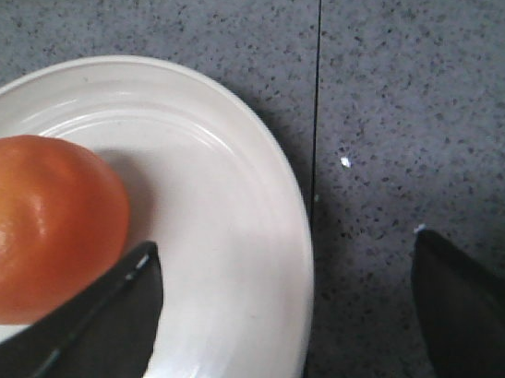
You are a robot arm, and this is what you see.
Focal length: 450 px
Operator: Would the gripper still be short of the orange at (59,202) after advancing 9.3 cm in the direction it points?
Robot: no
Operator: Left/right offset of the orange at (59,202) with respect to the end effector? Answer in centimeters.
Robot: left by 7.7 cm
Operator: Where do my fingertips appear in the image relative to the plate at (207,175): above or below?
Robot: below
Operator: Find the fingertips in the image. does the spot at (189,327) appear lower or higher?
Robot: lower
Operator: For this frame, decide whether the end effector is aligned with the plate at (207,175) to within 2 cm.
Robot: no
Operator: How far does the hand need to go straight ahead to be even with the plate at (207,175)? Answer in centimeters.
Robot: 7.8 cm
